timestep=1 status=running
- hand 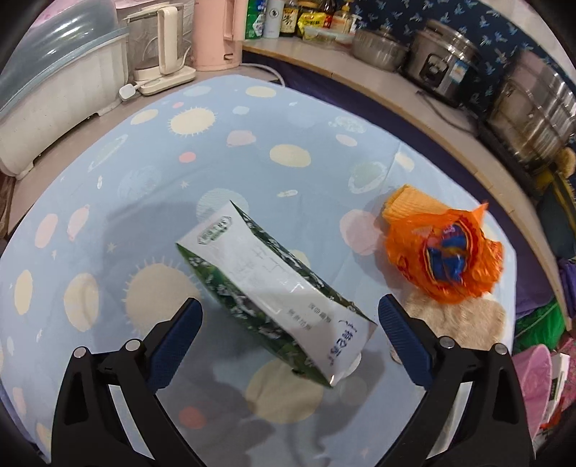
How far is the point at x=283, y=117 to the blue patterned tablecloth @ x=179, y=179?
170 millimeters
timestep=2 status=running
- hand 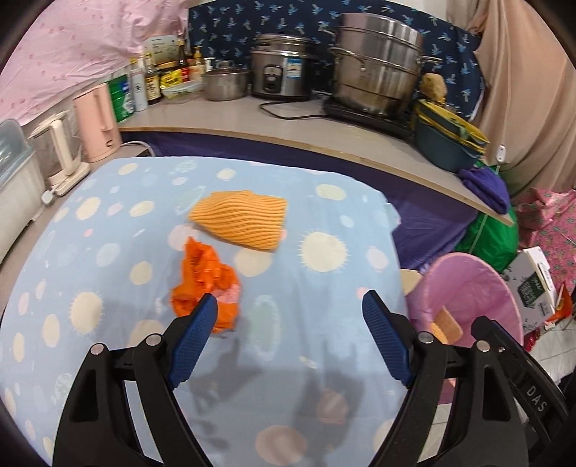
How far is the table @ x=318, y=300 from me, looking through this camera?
245 millimeters
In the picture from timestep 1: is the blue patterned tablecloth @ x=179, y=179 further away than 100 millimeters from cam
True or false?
true
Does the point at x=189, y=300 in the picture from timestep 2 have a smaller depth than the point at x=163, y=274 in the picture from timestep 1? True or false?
false
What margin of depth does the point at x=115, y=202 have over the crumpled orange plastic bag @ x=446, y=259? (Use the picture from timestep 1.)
42 millimeters
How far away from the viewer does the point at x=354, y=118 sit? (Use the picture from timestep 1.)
315 millimeters
